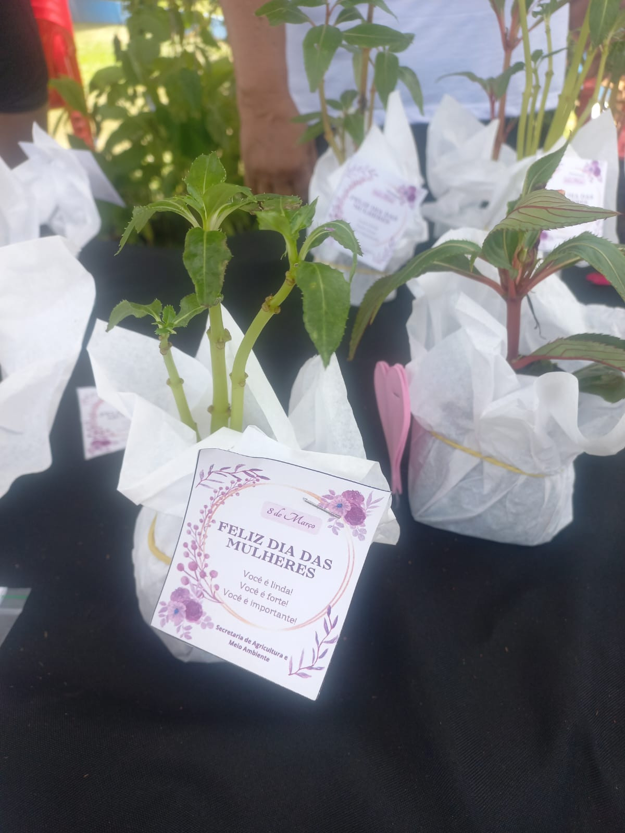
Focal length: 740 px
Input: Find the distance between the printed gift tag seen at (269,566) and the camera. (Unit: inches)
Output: 12.2 in
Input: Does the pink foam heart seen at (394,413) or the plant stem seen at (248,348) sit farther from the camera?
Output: the pink foam heart
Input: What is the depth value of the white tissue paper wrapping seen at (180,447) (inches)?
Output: 12.9 in
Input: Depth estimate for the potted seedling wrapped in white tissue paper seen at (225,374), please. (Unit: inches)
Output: 12.6 in
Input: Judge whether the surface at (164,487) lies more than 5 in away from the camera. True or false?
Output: true
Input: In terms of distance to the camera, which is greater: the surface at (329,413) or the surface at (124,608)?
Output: the surface at (124,608)
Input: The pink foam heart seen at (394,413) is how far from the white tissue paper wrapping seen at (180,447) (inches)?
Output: 4.6 in
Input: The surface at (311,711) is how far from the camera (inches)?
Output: 14.4 in
